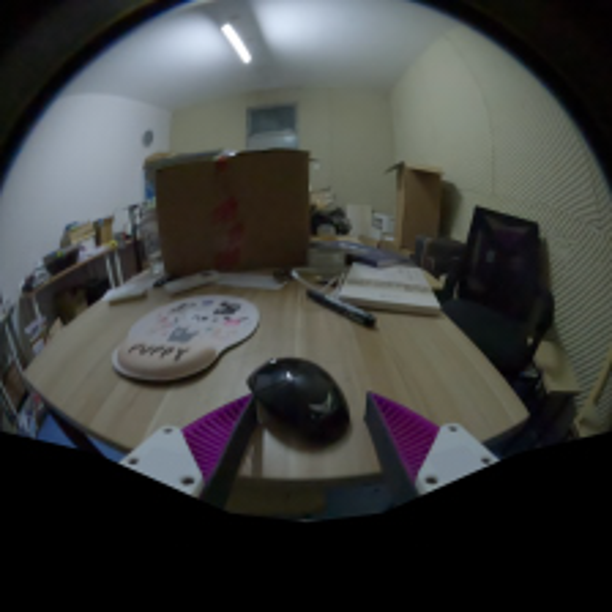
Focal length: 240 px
Q: Need to know how much deeper the point at [299, 482] is than the point at [422, 482].
A: 8 centimeters
Q: Depth reading at the point at [446, 214]?
A: 193 centimeters
Q: Give me the range from the camera to the point at [206, 118].
A: 291 centimeters
Q: The point at [217, 124] is how far from the camera?
A: 298 centimeters
